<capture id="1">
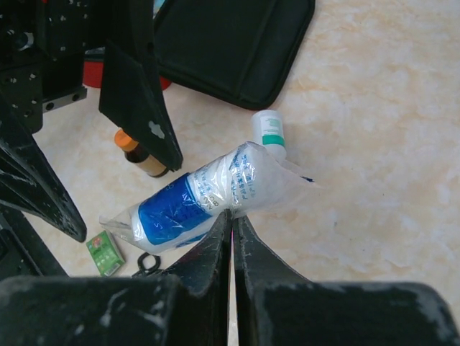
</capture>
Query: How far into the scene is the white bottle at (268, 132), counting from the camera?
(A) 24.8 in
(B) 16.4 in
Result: (B) 16.4 in
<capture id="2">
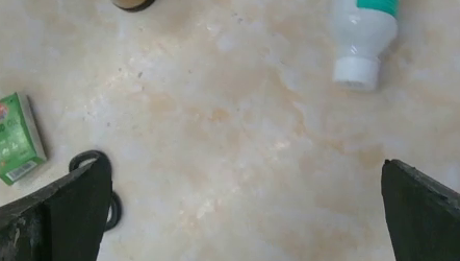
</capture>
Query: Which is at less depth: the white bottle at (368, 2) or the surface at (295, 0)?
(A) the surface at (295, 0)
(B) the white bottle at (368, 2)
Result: (B) the white bottle at (368, 2)
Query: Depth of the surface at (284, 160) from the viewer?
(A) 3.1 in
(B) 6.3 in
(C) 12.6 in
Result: (C) 12.6 in
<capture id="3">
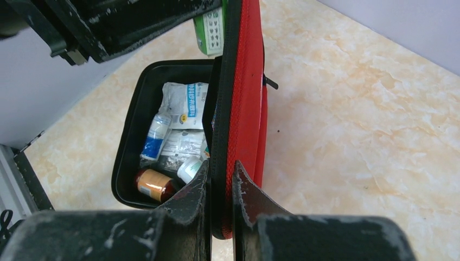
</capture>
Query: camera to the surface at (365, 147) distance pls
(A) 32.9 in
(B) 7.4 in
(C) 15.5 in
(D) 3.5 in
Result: (C) 15.5 in
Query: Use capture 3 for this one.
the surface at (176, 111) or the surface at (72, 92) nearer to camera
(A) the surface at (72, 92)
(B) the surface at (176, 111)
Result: (B) the surface at (176, 111)
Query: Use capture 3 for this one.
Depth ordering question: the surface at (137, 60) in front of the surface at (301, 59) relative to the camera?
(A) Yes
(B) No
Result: (B) No
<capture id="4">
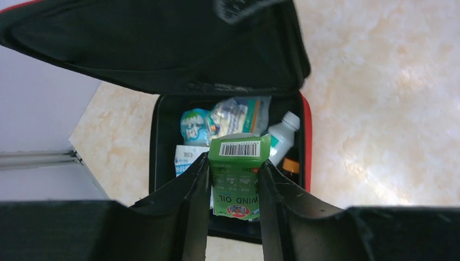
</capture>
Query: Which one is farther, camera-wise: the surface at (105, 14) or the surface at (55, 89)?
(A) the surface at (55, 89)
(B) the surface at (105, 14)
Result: (A) the surface at (55, 89)
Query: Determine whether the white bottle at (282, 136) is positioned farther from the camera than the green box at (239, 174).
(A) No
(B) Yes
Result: (B) Yes
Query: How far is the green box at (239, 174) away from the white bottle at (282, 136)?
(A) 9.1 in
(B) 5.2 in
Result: (A) 9.1 in
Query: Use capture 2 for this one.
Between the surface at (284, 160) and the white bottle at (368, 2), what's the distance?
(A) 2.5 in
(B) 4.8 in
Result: (B) 4.8 in
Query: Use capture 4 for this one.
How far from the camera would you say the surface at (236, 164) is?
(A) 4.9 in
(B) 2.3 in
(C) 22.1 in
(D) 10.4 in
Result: (A) 4.9 in
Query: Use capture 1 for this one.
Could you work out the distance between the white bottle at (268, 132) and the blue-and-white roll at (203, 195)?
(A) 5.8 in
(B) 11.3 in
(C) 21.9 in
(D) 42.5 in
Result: (B) 11.3 in
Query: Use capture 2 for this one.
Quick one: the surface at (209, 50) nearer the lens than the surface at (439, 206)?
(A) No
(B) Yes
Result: (A) No
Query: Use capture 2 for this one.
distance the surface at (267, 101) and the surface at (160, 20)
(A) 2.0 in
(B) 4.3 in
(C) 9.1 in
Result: (B) 4.3 in
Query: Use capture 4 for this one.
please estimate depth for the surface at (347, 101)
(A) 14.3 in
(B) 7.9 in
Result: (A) 14.3 in
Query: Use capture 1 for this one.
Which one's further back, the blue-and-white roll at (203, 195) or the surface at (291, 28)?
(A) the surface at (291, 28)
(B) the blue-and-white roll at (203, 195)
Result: (A) the surface at (291, 28)
